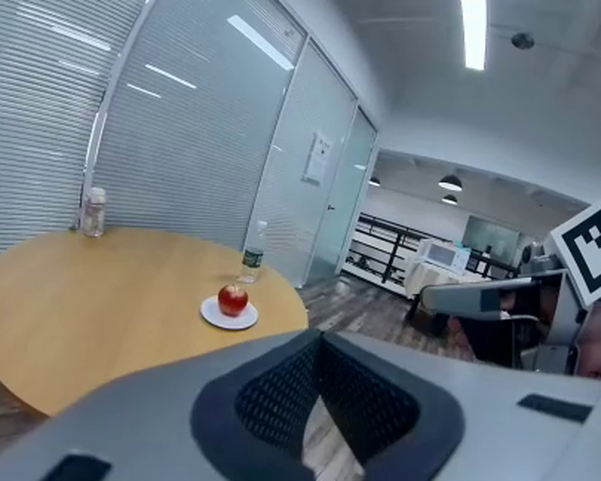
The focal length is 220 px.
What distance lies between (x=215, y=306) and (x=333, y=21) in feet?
8.070

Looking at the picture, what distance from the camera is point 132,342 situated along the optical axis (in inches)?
15.13

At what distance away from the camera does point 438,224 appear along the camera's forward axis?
14.577ft

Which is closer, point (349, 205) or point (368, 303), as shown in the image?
point (368, 303)

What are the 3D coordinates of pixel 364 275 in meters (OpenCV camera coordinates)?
(1.056, 0.591, 3.621)

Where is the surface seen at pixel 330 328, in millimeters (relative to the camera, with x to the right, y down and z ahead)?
(261, 808, 1963)

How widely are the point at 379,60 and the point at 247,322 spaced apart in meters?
3.412

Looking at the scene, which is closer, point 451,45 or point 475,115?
point 451,45

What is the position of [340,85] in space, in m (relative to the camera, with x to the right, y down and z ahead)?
(0.397, -1.618, 2.004)

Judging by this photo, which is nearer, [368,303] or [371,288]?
[368,303]

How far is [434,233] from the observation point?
449.8 centimetres

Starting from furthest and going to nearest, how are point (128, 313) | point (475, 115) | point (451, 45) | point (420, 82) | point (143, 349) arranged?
point (420, 82) > point (475, 115) > point (451, 45) > point (128, 313) > point (143, 349)

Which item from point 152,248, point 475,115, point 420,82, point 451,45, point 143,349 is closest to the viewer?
point 143,349

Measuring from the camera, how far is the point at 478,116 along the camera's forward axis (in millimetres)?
2345

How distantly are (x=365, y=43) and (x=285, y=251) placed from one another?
261.4 centimetres

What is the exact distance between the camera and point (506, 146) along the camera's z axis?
7.083ft

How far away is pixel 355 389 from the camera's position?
8.1 cm

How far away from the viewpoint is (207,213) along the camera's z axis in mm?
1383

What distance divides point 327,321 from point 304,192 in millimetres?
1276

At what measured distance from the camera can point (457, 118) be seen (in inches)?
99.32

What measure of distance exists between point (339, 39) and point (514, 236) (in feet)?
16.451

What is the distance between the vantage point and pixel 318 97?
182.1 cm

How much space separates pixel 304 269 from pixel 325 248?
477mm
